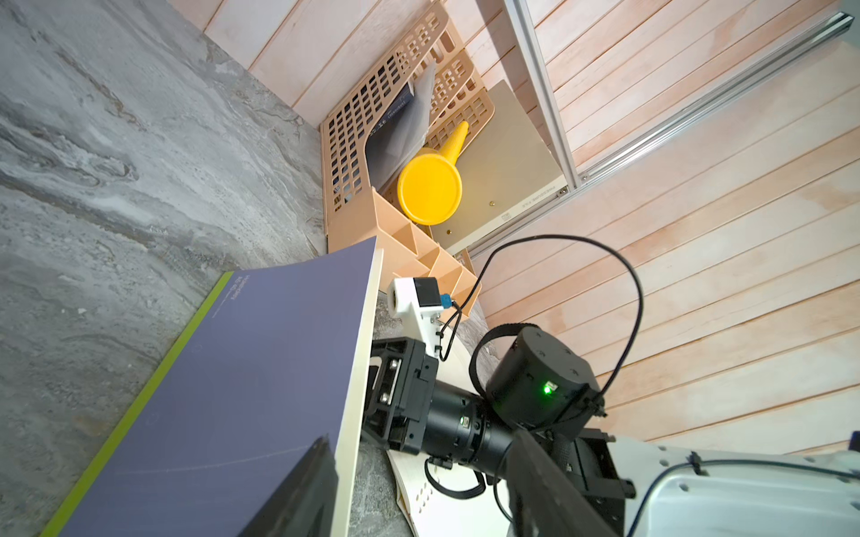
Measured against the claw, the blue cover at (242, 372) lies left.
Ignoring sideways offset, the blue cover at (242, 372) is ahead of the fingertips along the tool axis by 3 in.
